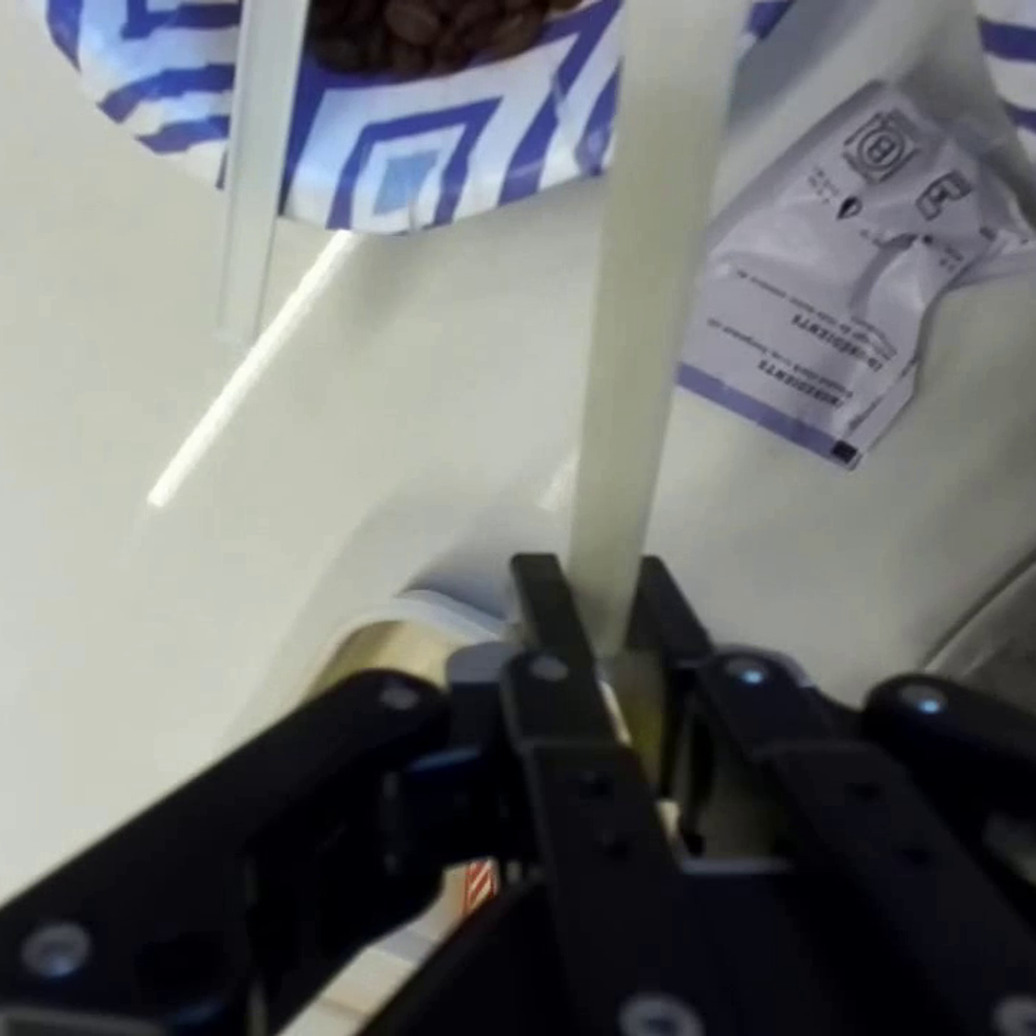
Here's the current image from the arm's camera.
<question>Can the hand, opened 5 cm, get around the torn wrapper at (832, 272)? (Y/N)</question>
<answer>N.</answer>
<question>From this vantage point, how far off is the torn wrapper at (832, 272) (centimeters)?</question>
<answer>Maybe 22.0 cm.</answer>
